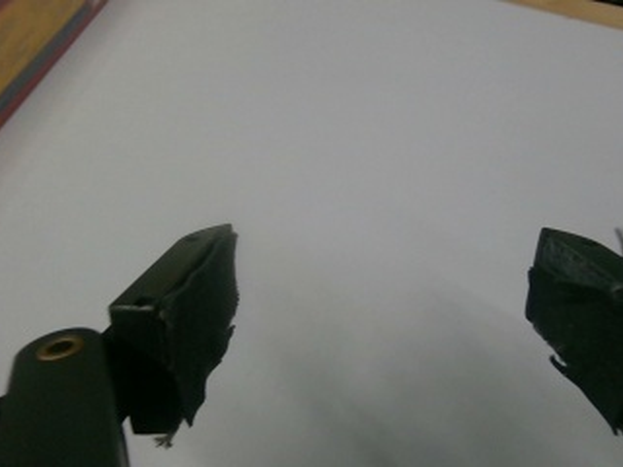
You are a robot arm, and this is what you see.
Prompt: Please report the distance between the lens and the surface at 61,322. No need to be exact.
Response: Estimated at 19 centimeters.

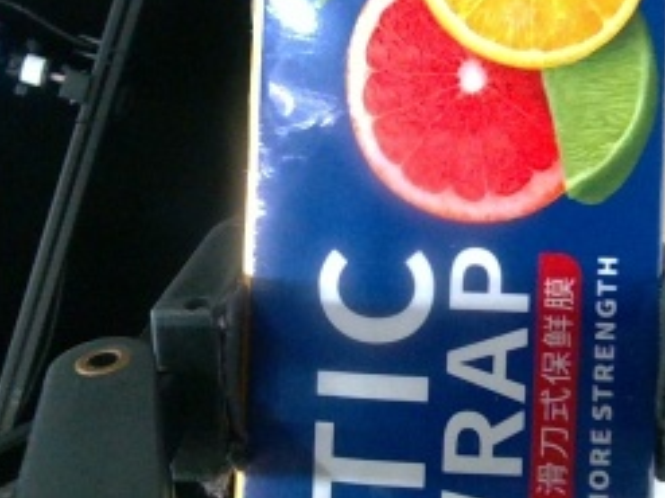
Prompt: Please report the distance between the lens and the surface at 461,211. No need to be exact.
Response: Estimated at 8 centimeters.

